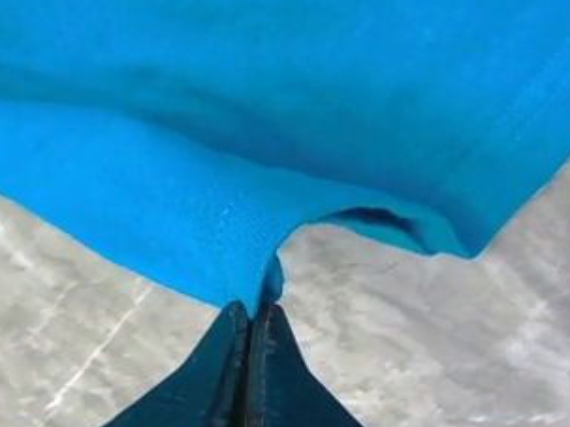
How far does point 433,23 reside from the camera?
19.3 cm

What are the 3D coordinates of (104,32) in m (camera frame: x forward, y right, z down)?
(0.220, -0.054, -0.054)

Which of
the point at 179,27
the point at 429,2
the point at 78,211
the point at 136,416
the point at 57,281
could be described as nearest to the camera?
the point at 136,416

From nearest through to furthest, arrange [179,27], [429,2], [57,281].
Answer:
[429,2]
[179,27]
[57,281]

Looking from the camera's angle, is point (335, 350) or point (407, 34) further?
point (335, 350)

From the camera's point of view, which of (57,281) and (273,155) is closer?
(273,155)

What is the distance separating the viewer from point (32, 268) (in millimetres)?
268

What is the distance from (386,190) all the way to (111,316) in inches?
4.52

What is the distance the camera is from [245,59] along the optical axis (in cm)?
21.1

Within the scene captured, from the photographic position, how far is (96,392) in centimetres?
28.3

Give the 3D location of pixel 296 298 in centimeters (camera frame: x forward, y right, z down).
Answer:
(24.0, 0.4, 2.7)

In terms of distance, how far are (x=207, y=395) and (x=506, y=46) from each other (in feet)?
0.44

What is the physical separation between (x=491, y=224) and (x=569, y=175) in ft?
0.08

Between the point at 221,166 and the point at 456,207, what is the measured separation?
0.223ft

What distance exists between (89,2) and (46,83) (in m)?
0.03

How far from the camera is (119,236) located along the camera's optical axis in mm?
232

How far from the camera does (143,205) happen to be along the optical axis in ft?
0.73

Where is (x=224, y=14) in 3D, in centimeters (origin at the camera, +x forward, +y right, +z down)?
(20.8, -1.7, -5.6)

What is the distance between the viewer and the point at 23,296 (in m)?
0.27

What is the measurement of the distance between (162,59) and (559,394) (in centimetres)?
15.7

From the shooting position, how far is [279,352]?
11.2 centimetres

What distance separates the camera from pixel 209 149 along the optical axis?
22.2 centimetres

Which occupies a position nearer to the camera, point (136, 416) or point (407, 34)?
point (136, 416)
